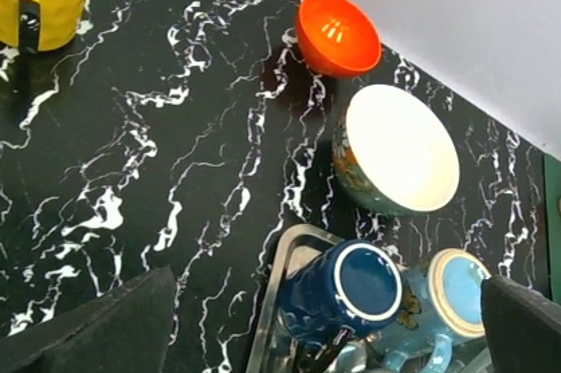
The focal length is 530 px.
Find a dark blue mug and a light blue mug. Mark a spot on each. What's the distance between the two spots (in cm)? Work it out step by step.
Dark blue mug: pixel (342, 297), depth ≈ 43.3 cm
Light blue mug: pixel (438, 317), depth ≈ 45.0 cm
Gap across the image ≈ 8.4 cm
Depth gap = 45.0 - 43.3 = 1.7 cm
Total distance = sqrt(gap across the image^2 + depth gap^2) = sqrt(8.4^2 + 1.7^2) = 8.6 cm
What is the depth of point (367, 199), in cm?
55.1
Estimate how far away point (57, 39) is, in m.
0.46
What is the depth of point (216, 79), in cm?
56.0
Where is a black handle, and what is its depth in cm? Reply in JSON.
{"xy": [313, 364], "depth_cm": 45.5}
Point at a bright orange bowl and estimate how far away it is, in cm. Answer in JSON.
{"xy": [337, 35], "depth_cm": 64.5}
